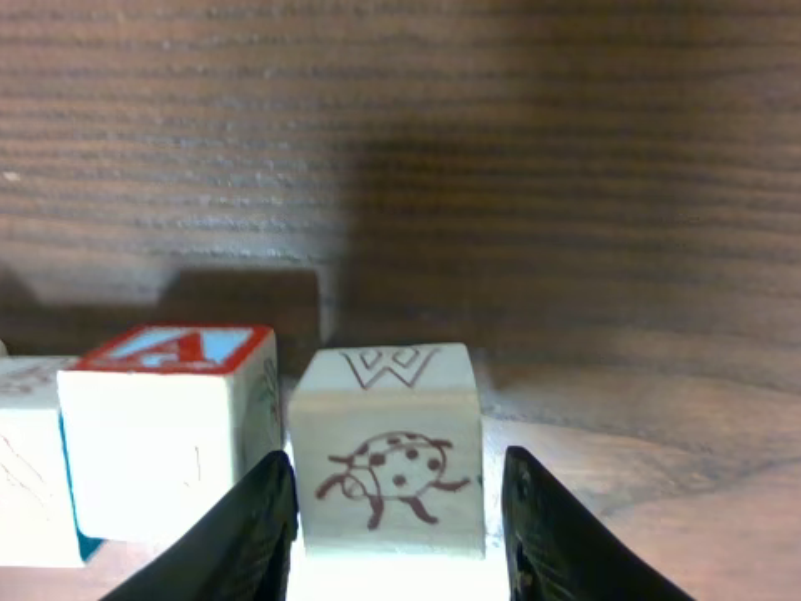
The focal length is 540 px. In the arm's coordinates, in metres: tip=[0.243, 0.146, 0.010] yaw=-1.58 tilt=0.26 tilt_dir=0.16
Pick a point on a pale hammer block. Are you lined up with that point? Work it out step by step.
Pale hammer block: at (169, 394)
Where the gripper would land: (387, 496)
Error right in the picture ≈ -0.034 m
Error up in the picture ≈ 0.021 m
Picture right, in the arm's axes = (cos(yaw), sin(yaw)) = (cos(-1.58), sin(-1.58)) = (-0.009, -1.000)
Picture up, in the arm's axes = (-sin(yaw), cos(yaw)) = (1.000, -0.009)
Move = error right * picture right + error up * picture up = -0.034 * (-0.009, -1.000) + 0.021 * (1.000, -0.009) = (0.021, 0.034) m
Goal = tip + move = (0.243, 0.146) + (0.021, 0.034) = (0.264, 0.180) m
Length of the move = sqrt(0.021^2 + 0.034^2) = 0.040 m
Lined up (within 0.02 m)? 0.040 >= 0.02, so no
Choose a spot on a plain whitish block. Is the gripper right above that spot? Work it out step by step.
Plain whitish block: at (384, 408)
Where the gripper would land: (387, 496)
Error right in the picture ≈ 0.000 m
Error up in the picture ≈ 0.019 m
Picture right, in the arm's axes = (cos(yaw), sin(yaw)) = (cos(-1.58), sin(-1.58)) = (-0.009, -1.000)
Picture up, in the arm's axes = (-sin(yaw), cos(yaw)) = (1.000, -0.009)
Move = error right * picture right + error up * picture up = 0.000 * (-0.009, -1.000) + 0.019 * (1.000, -0.009) = (0.019, 0.000) m
Goal = tip + move = (0.243, 0.146) + (0.019, 0.000) = (0.262, 0.146) m
Length of the move = sqrt(0.019^2 + 0.000^2) = 0.019 m
Lined up (within 0.02 m)? 0.019 < 0.02, so yes
